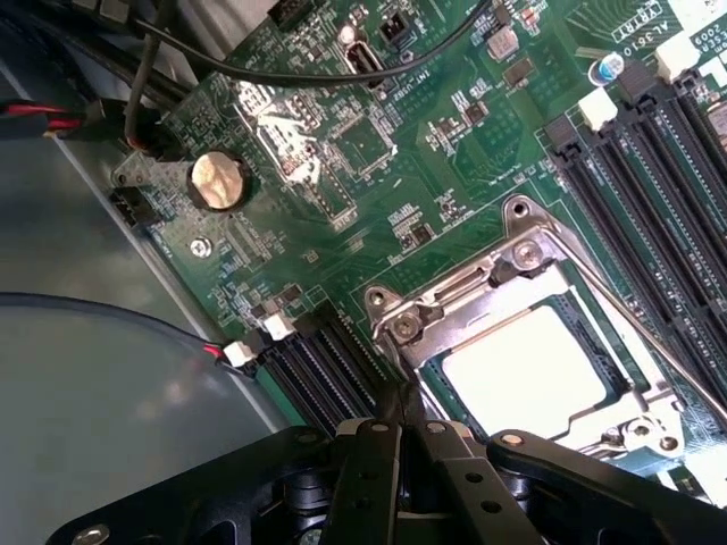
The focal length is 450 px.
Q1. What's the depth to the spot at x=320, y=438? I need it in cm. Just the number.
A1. 10.6

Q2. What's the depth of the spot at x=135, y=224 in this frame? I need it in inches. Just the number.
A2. 6.5

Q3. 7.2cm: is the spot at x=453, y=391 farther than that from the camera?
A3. yes

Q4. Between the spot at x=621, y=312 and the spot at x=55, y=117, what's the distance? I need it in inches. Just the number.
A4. 6.6

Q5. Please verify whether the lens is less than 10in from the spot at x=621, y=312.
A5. yes

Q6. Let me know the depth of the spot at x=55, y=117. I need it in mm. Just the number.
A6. 125

